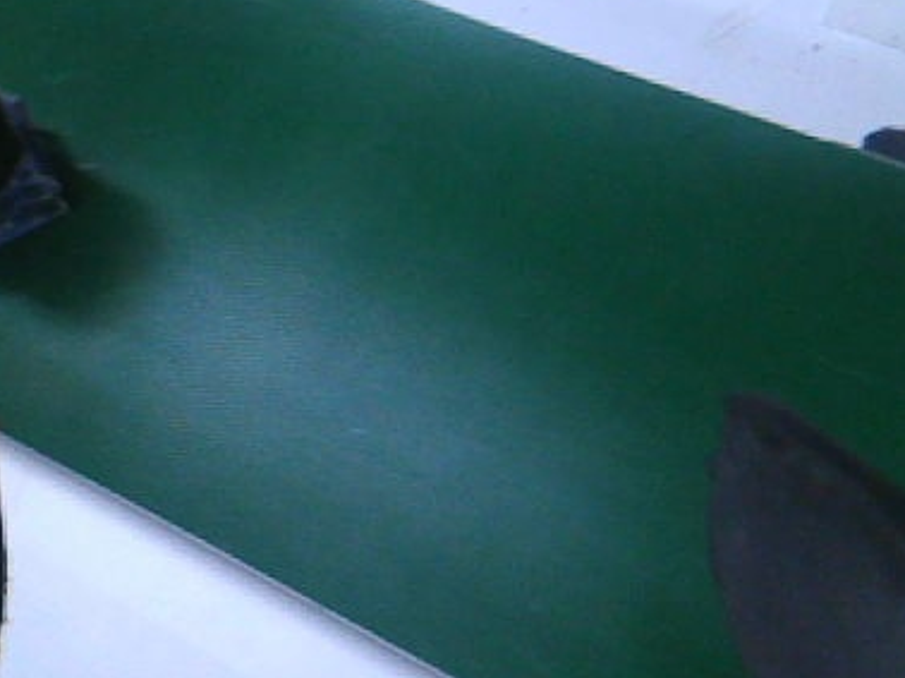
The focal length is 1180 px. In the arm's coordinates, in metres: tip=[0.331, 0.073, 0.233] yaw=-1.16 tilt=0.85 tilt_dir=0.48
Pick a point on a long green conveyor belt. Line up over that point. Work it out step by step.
Long green conveyor belt: pixel (403, 295)
Spot straight below the gripper: (447, 658)
Error right in the picture ~ -0.006 m
Error up in the picture ~ 0.079 m
Picture right, in the arm's axes = (cos(yaw), sin(yaw)) = (cos(-1.16), sin(-1.16)) = (0.399, -0.917)
Picture up, in the arm's axes = (-sin(yaw), cos(yaw)) = (0.917, 0.399)
Move = error right * picture right + error up * picture up = -0.006 * (0.399, -0.917) + 0.079 * (0.917, 0.399) = (0.070, 0.037) m
Target = tip + move = (0.331, 0.073) + (0.070, 0.037) = (0.401, 0.110) m
Length of the move = sqrt(0.070**2 + 0.037**2) = 0.079 m
Lined up before the move (within 0.02 m)? 0.079 >= 0.02, so no
